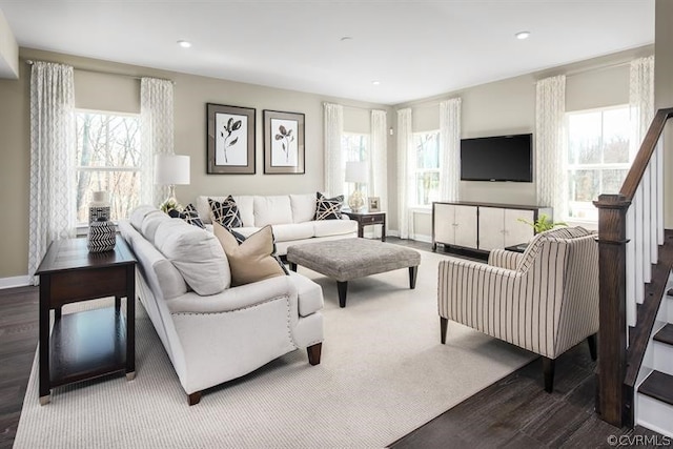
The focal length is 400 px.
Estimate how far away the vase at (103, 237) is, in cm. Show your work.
Endpoints: (101, 217), (101, 252)
Physical span ≈ 22.9 cm
Span in the image = 252 - 217 = 35 px
Distance from the camera = focal length * physical span / span in the image = 400 * 22.9 / 35 = 261.7 cm
